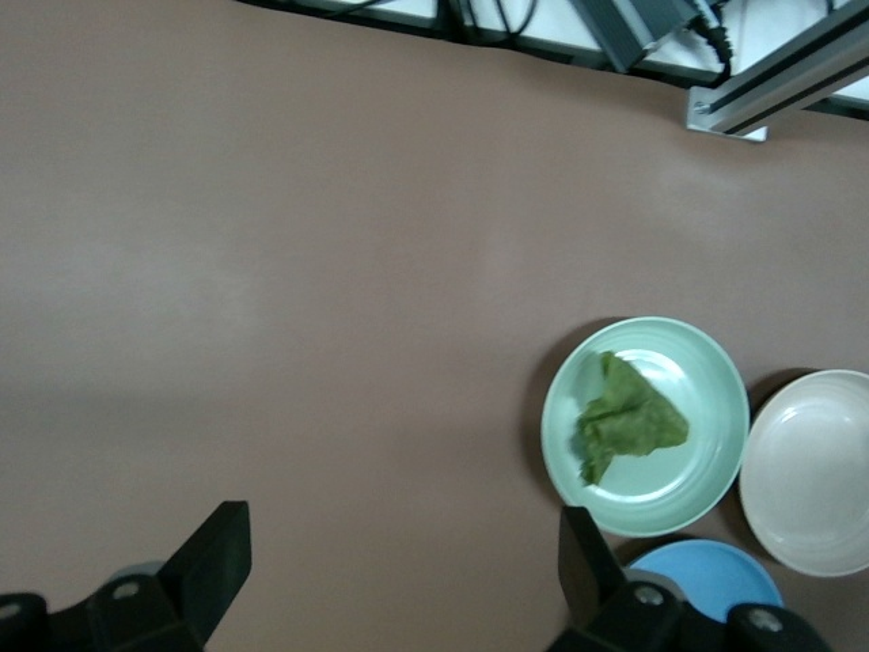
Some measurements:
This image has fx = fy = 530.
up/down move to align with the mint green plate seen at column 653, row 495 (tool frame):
12 cm down
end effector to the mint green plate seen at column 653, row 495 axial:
32 cm
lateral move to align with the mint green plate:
21 cm to the right
